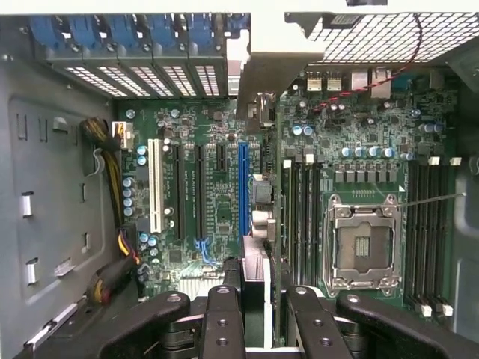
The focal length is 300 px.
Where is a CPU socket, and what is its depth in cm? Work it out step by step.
Location: (361, 233)
Edges: (361, 204), (361, 289)
Size in pixels = 289 - 204 = 85 px
Real size ~ 8.4 cm
Depth = focal length * real size / size in pixels = 300 * 8.4 / 85 = 29.6 cm
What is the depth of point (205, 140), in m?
0.28
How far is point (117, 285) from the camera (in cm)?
22.9
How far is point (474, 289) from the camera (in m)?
0.27
